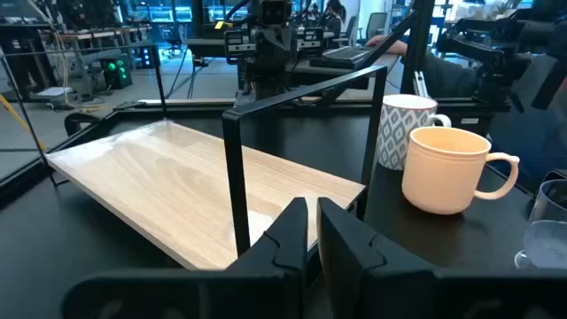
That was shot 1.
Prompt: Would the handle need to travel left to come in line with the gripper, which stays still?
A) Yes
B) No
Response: A

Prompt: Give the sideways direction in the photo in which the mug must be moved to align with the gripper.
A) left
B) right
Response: A

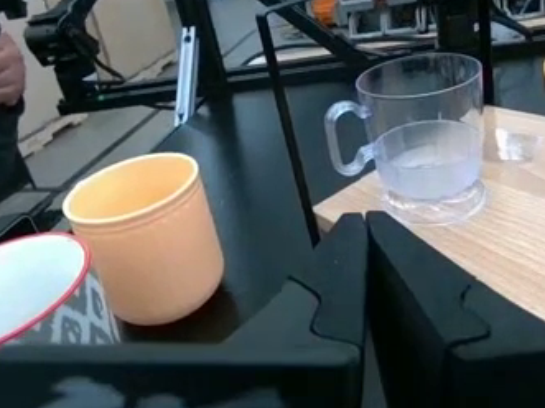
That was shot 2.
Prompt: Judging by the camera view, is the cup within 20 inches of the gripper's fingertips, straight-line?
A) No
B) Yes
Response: B

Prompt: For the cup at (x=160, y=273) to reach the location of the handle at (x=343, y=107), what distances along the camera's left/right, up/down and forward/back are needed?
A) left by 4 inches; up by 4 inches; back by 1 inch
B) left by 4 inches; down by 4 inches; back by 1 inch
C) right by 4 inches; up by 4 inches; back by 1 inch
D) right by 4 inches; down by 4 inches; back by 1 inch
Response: C

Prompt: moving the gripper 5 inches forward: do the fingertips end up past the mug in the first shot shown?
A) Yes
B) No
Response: B

